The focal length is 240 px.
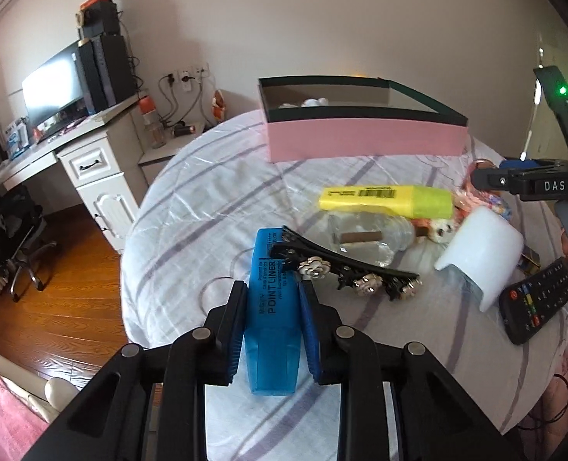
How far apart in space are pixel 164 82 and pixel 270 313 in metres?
1.378

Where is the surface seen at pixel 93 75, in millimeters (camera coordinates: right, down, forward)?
(-809, -671, 611)

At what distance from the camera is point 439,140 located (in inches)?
9.72

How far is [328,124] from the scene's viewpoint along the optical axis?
0.739ft

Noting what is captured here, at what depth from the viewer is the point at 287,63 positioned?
3.505 feet

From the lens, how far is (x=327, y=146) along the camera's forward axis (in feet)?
0.794

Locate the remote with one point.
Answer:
(539, 304)

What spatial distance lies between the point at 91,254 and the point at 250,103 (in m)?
1.299

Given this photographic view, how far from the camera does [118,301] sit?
87.7cm

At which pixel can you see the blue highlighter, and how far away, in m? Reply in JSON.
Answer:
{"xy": [273, 311], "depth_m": 0.100}

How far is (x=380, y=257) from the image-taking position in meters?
0.148

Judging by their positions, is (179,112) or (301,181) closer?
(301,181)

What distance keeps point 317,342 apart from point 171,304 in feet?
0.322

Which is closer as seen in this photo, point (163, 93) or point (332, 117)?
point (332, 117)

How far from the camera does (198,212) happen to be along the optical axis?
18.7 centimetres

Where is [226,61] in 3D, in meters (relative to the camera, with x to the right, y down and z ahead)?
(-0.290, -0.896, 1.003)

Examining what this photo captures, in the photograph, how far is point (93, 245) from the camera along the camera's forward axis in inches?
44.36

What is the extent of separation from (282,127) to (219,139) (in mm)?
117

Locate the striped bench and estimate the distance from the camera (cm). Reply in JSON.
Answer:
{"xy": [182, 219], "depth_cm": 18.1}

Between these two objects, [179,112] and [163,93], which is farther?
[179,112]
